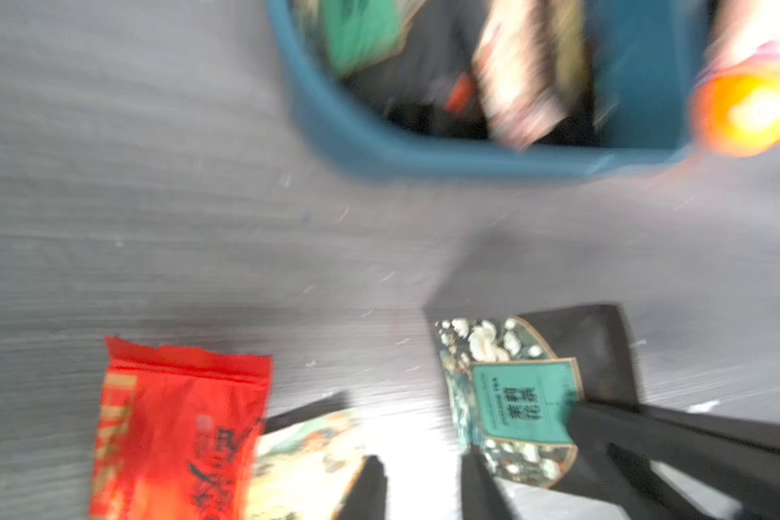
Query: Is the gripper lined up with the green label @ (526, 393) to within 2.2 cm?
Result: No.
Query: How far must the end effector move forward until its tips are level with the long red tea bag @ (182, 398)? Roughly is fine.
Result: Approx. 3 cm.
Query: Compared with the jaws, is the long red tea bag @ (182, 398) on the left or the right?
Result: Left.
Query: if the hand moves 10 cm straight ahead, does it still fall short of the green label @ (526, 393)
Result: No.
